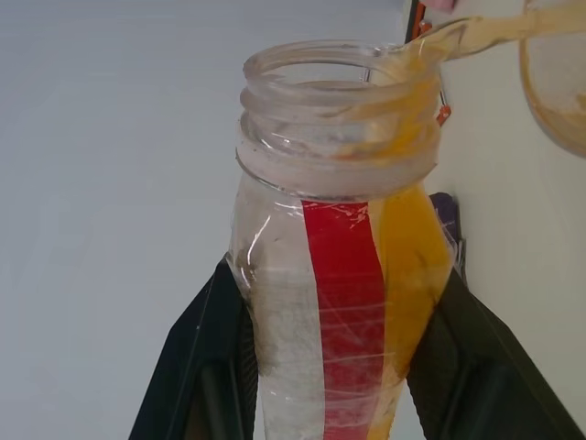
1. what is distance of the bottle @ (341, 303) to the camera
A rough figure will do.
64 mm
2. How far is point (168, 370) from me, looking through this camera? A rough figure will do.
61 mm
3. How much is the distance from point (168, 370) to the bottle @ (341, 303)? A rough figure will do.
31 mm
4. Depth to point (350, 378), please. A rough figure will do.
73 mm
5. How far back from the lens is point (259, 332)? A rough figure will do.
72 mm
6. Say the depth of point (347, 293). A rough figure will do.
64 mm
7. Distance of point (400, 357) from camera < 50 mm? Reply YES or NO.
NO
